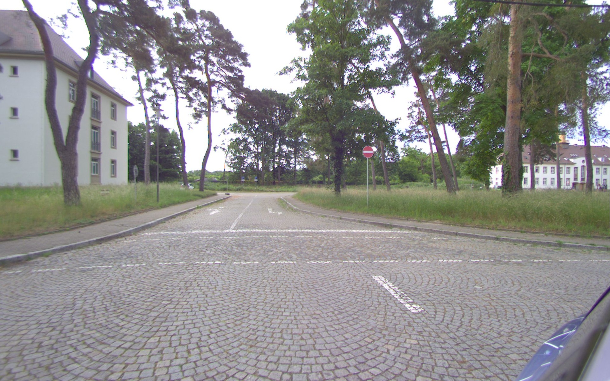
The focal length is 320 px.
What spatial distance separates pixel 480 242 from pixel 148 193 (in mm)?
18192

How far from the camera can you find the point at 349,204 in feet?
57.7

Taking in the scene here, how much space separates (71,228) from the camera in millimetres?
9744

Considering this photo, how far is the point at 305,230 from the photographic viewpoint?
403 inches

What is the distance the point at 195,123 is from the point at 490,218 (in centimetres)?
3577

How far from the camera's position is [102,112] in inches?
1474

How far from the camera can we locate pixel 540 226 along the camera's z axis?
33.6 feet

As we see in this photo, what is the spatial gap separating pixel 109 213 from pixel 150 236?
5.00 m

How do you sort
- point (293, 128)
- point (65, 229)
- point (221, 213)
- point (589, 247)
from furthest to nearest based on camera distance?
1. point (293, 128)
2. point (221, 213)
3. point (65, 229)
4. point (589, 247)

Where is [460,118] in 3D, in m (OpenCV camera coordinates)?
(11.95, -4.91, 23.63)

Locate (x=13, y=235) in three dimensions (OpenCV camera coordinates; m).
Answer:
(-7.40, 1.19, 8.10)

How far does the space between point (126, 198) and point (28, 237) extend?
7209mm

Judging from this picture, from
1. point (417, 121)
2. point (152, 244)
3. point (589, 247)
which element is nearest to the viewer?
point (152, 244)

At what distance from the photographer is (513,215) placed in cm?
1116

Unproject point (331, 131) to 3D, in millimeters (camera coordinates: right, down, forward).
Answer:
(1938, -3354, 19939)

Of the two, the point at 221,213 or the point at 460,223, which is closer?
the point at 460,223

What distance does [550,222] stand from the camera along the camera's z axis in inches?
408

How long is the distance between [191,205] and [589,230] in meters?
19.3

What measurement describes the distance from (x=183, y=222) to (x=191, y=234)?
128 inches

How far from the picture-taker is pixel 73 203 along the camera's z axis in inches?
471

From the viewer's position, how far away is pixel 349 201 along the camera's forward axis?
59.9 feet

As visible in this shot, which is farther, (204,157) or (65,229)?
(204,157)

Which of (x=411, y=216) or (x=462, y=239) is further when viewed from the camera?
(x=411, y=216)
